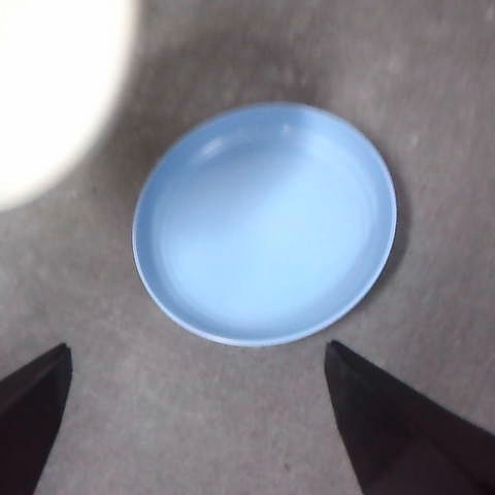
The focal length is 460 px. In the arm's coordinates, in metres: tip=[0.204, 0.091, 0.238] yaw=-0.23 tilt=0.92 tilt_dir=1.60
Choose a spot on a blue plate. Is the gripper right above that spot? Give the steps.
Blue plate: at (264, 221)
Where the gripper would land: (304, 446)
Error right in the image ≈ -0.012 m
Error up in the image ≈ 0.166 m
Image right, in the arm's axes = (cos(yaw), sin(yaw)) = (cos(-0.23), sin(-0.23)) = (0.974, -0.228)
Image up, in the arm's axes = (-sin(yaw), cos(yaw)) = (0.228, 0.974)
Move = error right × image right + error up × image up = -0.012 × (0.974, -0.228) + 0.166 × (0.228, 0.974) = (0.026, 0.164) m
New position = tip + move = (0.204, 0.091) + (0.026, 0.164) = (0.230, 0.255) m
Distance to move = √(0.026² + 0.164²) = 0.166 m
Lined up (within 0.02 m)? 0.166 ≥ 0.02, so no
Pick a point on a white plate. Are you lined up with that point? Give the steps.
White plate: at (9, 93)
Where the gripper would land: (304, 446)
Error right in the image ≈ -0.143 m
Error up in the image ≈ 0.194 m
Image right, in the arm's axes = (cos(yaw), sin(yaw)) = (cos(-0.23), sin(-0.23)) = (0.974, -0.228)
Image up, in the arm's axes = (-sin(yaw), cos(yaw)) = (0.228, 0.974)
Move = error right × image right + error up × image up = -0.143 × (0.974, -0.228) + 0.194 × (0.228, 0.974) = (-0.095, 0.222) m
New position = tip + move = (0.204, 0.091) + (-0.095, 0.222) = (0.109, 0.313) m
Distance to move = √((-0.095)² + 0.222²) = 0.241 m
Lined up (within 0.02 m)? 0.241 ≥ 0.02, so no
